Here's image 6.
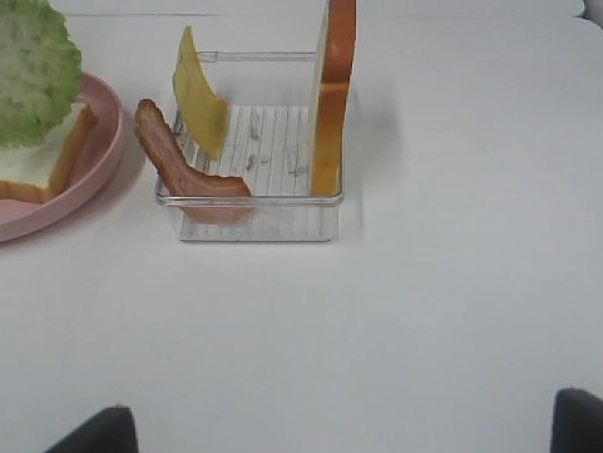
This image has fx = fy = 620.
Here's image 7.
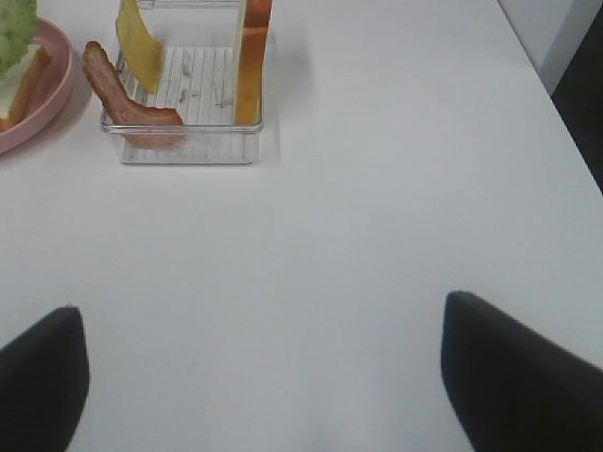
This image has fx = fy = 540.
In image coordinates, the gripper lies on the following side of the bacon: right.
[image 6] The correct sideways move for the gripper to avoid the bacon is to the right.
